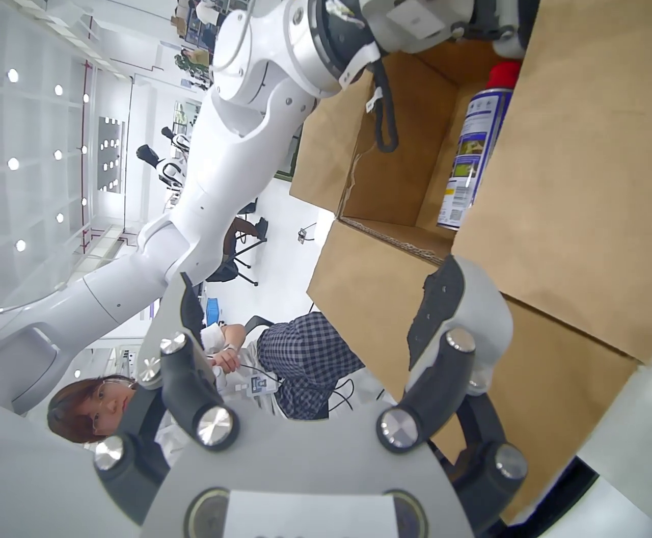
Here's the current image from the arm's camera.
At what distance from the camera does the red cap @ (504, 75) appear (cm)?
I'd estimate 23.5 cm.

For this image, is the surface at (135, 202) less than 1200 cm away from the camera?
Yes.

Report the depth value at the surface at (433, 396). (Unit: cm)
It's 6.3 cm away.

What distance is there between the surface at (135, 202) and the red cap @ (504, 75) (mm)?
6619 mm or so.

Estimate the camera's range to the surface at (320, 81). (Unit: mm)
That's 188 mm.

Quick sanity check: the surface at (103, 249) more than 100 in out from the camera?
Yes.

